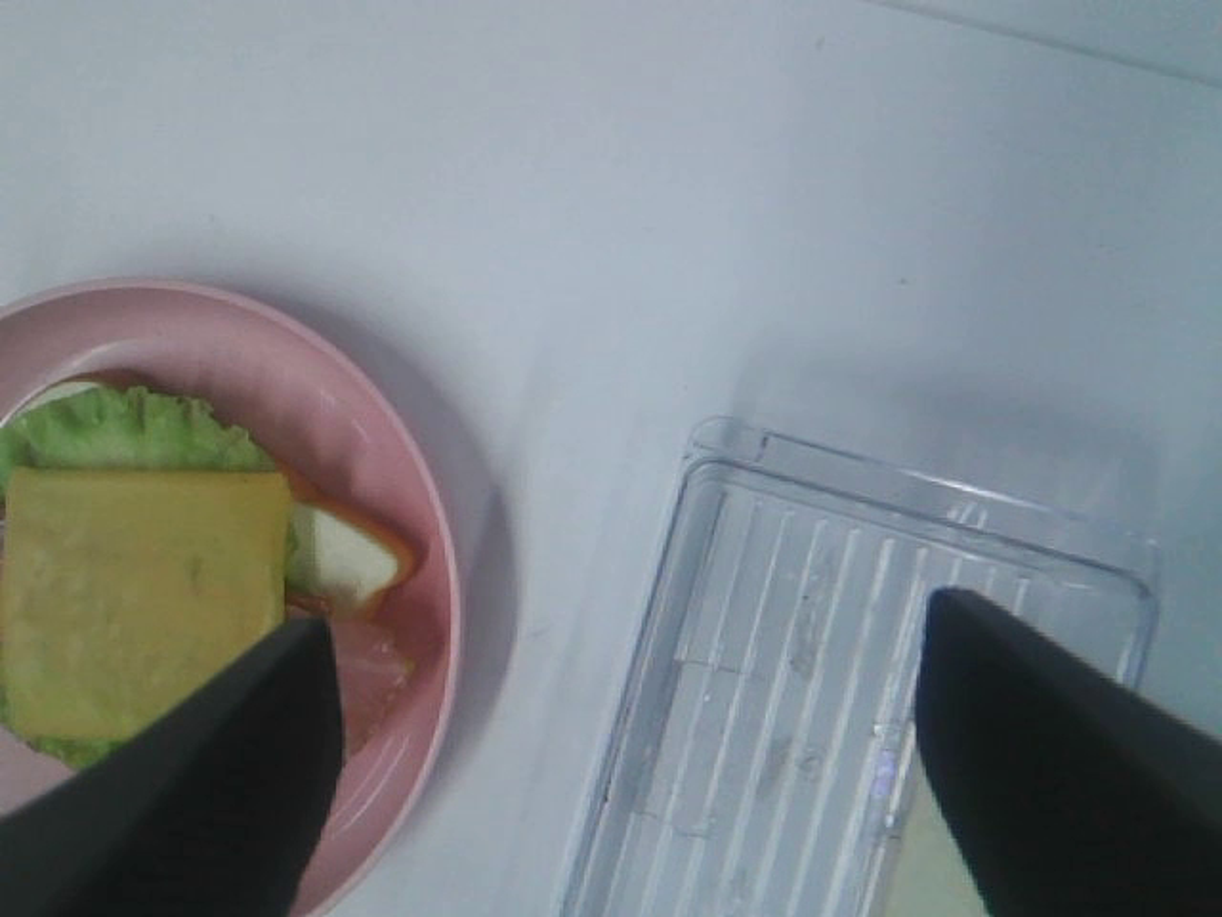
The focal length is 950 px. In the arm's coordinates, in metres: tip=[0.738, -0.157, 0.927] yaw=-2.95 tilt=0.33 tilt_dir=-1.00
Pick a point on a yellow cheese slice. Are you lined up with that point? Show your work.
Yellow cheese slice: pixel (142, 581)
Going straight down, the gripper lands at: (669, 484)
Gap right in the image ≈ -0.157 m
Gap up in the image ≈ -0.027 m
Image right, in the arm's axes = (cos(yaw), sin(yaw)) = (cos(-2.95), sin(-2.95)) = (-0.982, -0.190)
Image up, in the arm's axes = (-sin(yaw), cos(yaw)) = (0.190, -0.982)
Move = gap right · image right + gap up · image up = -0.157 · (-0.982, -0.190) + (-0.027) · (0.190, -0.982) = (0.149, 0.056) m
Goal = tip + move = (0.738, -0.157) + (0.149, 0.056) = (0.887, -0.101) m
Distance to move = √(0.149² + 0.056²) = 0.159 m
Lined up (within 0.02 m)? 0.159 ≥ 0.02, so no
